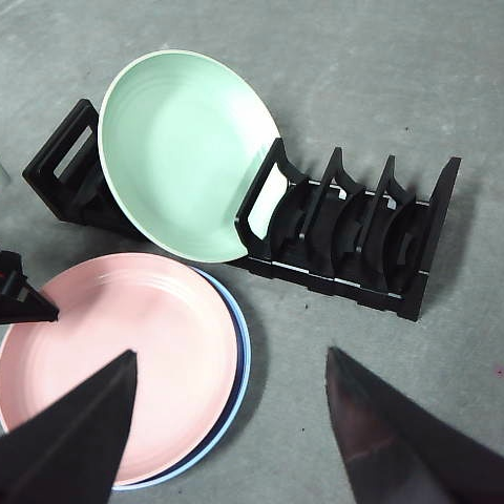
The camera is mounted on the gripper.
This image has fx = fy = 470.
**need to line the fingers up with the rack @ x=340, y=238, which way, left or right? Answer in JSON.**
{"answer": "right"}

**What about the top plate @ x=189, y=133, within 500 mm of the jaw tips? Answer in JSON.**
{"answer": true}

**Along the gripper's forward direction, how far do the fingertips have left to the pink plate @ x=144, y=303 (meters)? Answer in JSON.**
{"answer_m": 0.303}

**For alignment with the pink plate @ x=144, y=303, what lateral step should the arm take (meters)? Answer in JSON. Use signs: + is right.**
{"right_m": -0.082}

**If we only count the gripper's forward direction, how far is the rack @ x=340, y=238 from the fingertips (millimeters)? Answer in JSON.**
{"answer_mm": 313}

